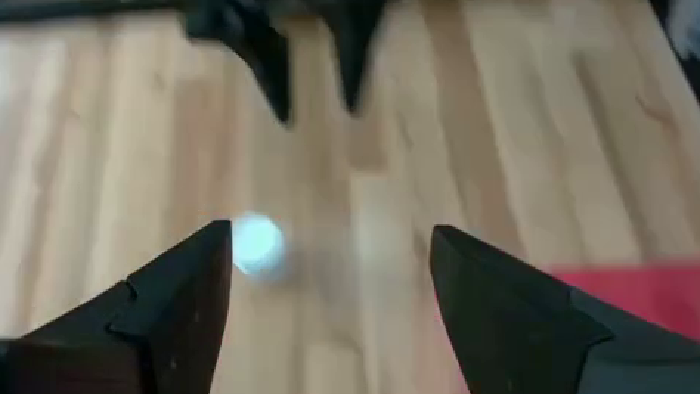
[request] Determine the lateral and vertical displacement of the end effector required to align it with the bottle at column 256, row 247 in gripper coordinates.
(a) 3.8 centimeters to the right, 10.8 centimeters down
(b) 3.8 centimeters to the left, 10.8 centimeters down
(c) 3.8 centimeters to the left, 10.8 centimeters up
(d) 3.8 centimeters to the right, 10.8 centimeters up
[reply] b
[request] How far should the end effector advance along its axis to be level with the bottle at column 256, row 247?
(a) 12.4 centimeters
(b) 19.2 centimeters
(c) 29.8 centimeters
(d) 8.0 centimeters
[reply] b
